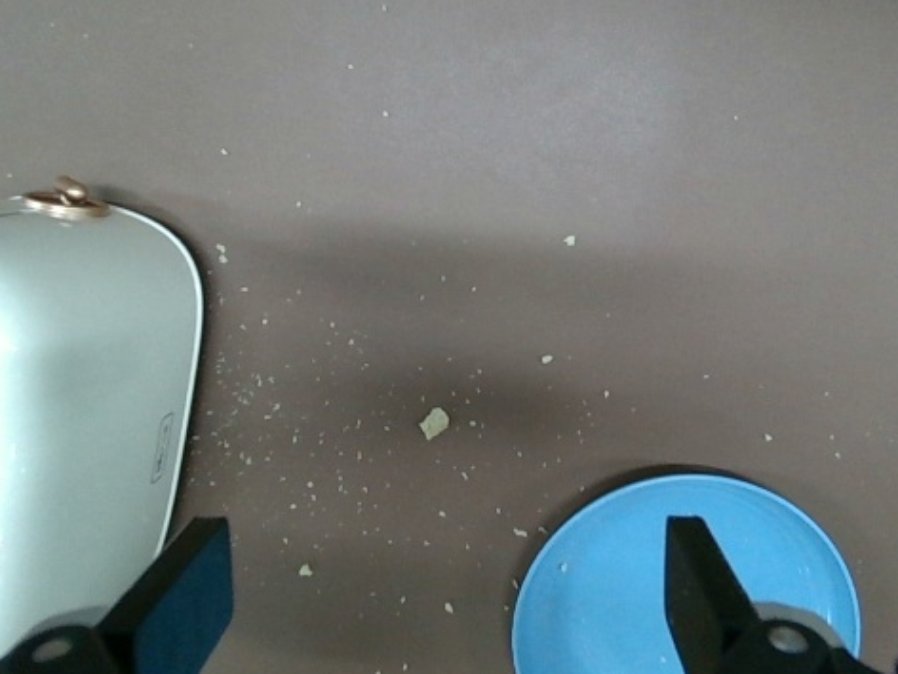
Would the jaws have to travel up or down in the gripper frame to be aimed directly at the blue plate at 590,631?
In gripper coordinates, pointing straight at the blue plate at 590,631 requires the gripper to move down.

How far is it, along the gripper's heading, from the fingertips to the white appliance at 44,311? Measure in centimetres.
12.0 cm.

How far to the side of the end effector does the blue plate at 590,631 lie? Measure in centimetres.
6.6 cm right to line up with the blue plate at 590,631.

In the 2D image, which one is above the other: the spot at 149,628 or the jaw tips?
In the 2D image, the jaw tips are above the spot at 149,628.

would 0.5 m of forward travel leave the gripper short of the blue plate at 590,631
Nope.

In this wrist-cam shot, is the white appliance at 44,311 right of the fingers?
Nope.

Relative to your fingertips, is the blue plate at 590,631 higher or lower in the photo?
The blue plate at 590,631 is lower in the photo.

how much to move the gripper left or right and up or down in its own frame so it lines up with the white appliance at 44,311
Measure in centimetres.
The alignment correction needed for the white appliance at 44,311 in the gripper's own frame is 16.4 cm left and 3.0 cm up.

